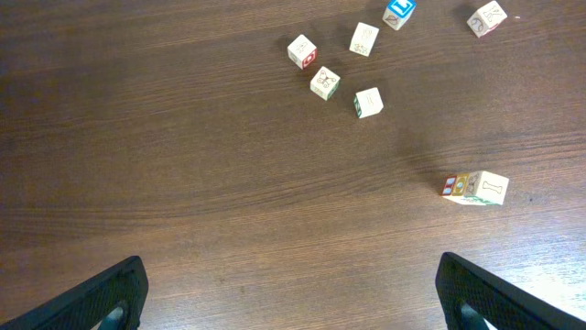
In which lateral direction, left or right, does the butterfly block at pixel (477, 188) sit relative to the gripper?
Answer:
right
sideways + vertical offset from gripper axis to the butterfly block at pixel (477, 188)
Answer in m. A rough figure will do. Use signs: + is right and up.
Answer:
[0.20, -0.09]
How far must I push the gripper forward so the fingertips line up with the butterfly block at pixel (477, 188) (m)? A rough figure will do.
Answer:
0.21
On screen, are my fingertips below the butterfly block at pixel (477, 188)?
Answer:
yes
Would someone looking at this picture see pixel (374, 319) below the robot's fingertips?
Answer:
yes
